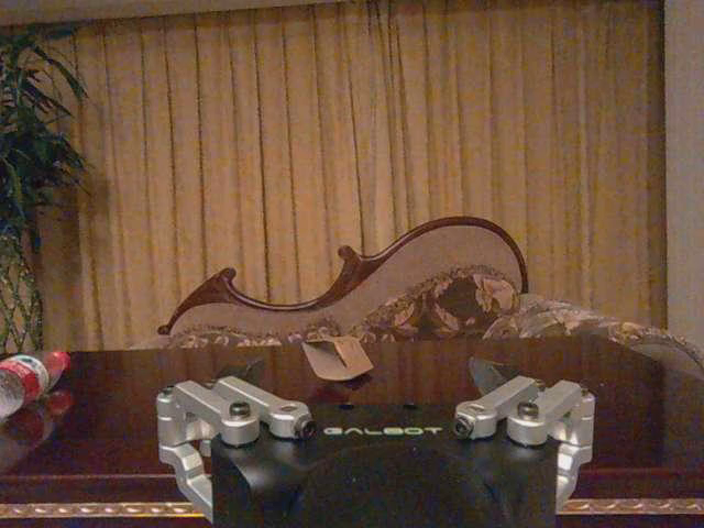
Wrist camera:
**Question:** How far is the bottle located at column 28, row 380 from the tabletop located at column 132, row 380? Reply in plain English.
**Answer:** Straight-line distance, the bottle located at column 28, row 380 to the tabletop located at column 132, row 380: 0.14 m.

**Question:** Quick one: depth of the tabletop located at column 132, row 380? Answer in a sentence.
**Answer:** Seen from the camera, the tabletop located at column 132, row 380 lies at a depth of 0.65 m.

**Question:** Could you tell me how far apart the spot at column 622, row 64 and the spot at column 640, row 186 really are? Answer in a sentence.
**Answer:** The vector from the spot at column 622, row 64 to the spot at column 640, row 186 has a length of 0.70 m.

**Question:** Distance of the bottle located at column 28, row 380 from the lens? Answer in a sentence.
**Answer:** The bottle located at column 28, row 380 sits 0.54 m from the camera.

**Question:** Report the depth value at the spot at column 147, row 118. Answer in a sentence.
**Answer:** The camera sees the spot at column 147, row 118 at a depth of 2.50 m.

